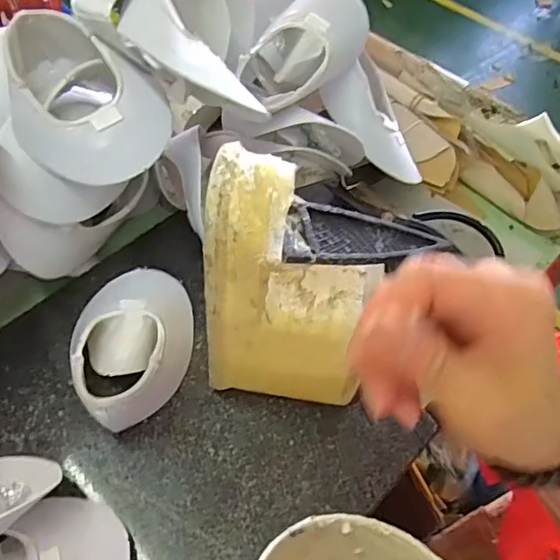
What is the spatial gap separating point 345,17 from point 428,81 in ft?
0.568

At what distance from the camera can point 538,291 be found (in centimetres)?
19.6

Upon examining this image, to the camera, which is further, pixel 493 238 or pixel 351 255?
pixel 493 238

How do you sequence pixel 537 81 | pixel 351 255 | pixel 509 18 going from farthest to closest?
pixel 509 18 → pixel 537 81 → pixel 351 255

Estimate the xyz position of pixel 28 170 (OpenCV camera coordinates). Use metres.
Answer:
(-0.212, -0.093, 0.460)

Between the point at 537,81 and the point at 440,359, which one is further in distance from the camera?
the point at 537,81

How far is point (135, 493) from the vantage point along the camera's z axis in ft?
1.351

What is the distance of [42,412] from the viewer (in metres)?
0.448

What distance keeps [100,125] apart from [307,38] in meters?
0.208

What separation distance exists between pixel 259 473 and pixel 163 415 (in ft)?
0.303

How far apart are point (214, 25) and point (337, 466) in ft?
1.263

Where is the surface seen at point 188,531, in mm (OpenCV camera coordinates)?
(-66, 183, 396)

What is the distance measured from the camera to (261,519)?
404 millimetres

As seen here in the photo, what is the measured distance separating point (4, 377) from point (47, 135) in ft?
0.676

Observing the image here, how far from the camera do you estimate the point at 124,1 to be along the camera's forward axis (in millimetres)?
433

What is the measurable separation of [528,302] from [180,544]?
0.313m

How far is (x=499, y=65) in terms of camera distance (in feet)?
6.992

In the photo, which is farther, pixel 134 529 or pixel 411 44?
pixel 411 44

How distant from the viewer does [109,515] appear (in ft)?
1.281

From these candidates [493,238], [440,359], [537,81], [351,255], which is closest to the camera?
[440,359]

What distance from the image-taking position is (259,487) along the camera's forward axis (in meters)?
0.417

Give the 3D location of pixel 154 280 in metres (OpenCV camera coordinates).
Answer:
(-0.118, 0.000, 0.513)

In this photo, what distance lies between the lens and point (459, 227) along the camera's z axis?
57.2 centimetres
